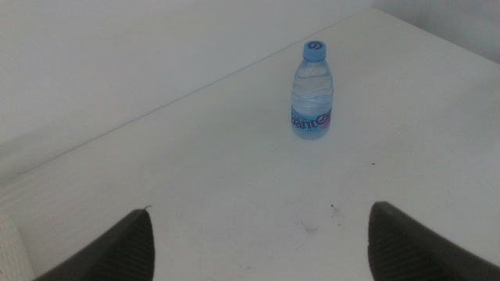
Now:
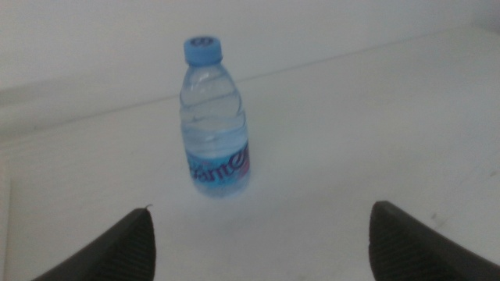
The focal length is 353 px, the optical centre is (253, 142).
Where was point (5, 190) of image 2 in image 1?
[20, 237]
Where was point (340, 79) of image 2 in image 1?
[268, 85]
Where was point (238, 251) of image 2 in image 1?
[210, 254]
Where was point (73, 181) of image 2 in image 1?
[72, 219]
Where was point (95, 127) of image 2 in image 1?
[74, 165]
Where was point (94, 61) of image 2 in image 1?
[60, 112]
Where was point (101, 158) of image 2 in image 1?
[88, 195]
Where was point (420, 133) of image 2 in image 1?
[329, 133]
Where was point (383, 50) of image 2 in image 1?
[302, 47]
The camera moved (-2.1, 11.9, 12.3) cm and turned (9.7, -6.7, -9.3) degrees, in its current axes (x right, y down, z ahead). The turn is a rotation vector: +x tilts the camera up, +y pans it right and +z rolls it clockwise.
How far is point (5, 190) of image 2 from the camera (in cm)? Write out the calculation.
In image 1: (20, 237)
Lens distortion: small
Corrected for the turn = (20, 237) rotated by (-9.7, 6.7, 9.3) degrees = (49, 259)
Disparity in y = 259 − 190 = 69 px
Pixels from centre = 259 − 142 = 117 px
Depth = (focal length × move down − pixels from centre × move ahead) / disparity = (353 × 11.9 − 117 × 12.3) / 69 = (4200.7 − 1439.1) / 69 = 2761.6 / 69 = 40.0 cm
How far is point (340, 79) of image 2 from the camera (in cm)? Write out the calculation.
In image 1: (268, 85)
Lens distortion: small
Corrected for the turn = (268, 85) rotated by (-9.7, 6.7, 9.3) degrees = (313, 151)
Disparity in y = 151 − 79 = 72 px
Pixels from centre = 151 − 142 = 9 px
Depth = (focal length × move down − pixels from centre × move ahead) / disparity = (353 × 11.9 − 9 × 12.3) / 72 = (4200.7 − 110.7) / 72 = 4090 / 72 = 56.8 cm
